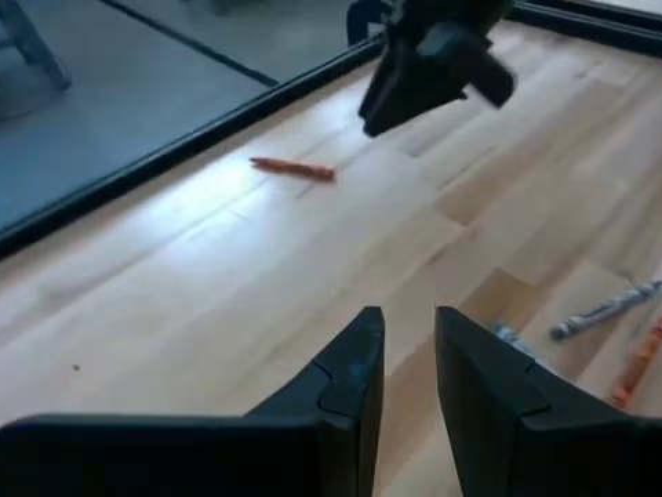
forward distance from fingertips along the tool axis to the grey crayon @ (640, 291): 18.0 cm
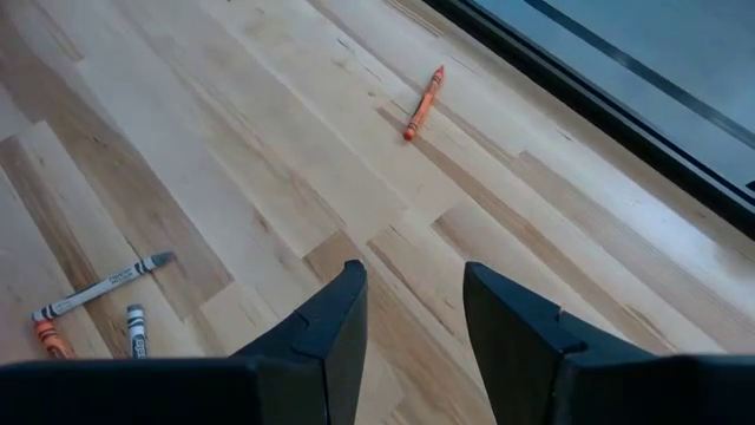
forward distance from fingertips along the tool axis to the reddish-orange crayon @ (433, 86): 27.6 cm
